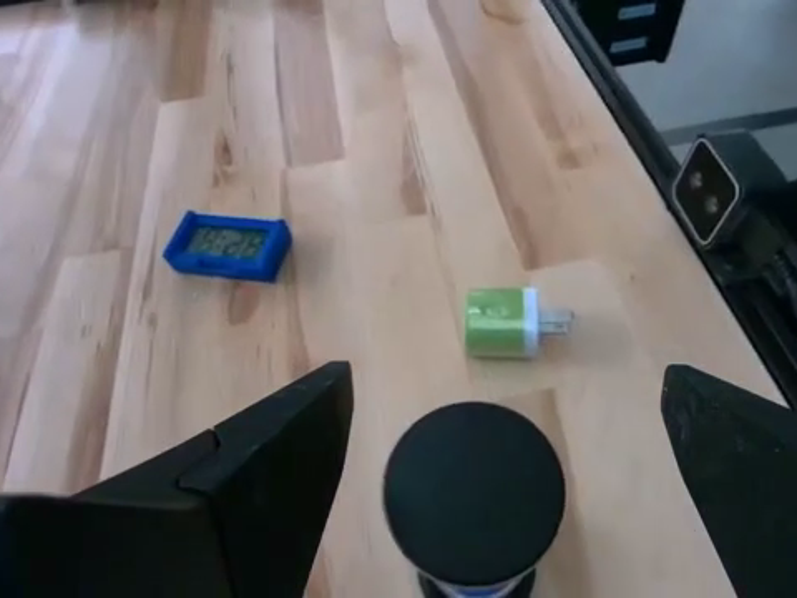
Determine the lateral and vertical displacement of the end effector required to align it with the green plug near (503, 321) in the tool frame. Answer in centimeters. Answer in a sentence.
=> The in-plane displacement from the gripper axis to the green plug near (503, 321) amounts to 1.0 cm to the right and 3.6 cm down.
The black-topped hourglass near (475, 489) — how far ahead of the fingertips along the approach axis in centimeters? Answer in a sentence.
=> Measured along the approach axis, the fingertips are short of the black-topped hourglass near (475, 489) by 1.4 cm.
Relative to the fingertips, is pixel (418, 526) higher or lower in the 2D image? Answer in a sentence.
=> Pixel (418, 526) is lower in the 2D image.
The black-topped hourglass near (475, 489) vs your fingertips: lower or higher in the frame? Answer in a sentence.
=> In the frame, the black-topped hourglass near (475, 489) appears lower than the fingertips.
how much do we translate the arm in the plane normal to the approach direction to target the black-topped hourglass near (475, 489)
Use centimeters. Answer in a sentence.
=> In the plane perpendicular to the gripper's axis, the tool must move to align with the black-topped hourglass near (475, 489) by 0.6 cm to the left and 3.4 cm down.
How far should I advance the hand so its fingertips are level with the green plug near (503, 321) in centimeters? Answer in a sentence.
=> Counting only the direction the gripper points, the green plug near (503, 321) is ahead of the jaw tips by 13.2 cm.
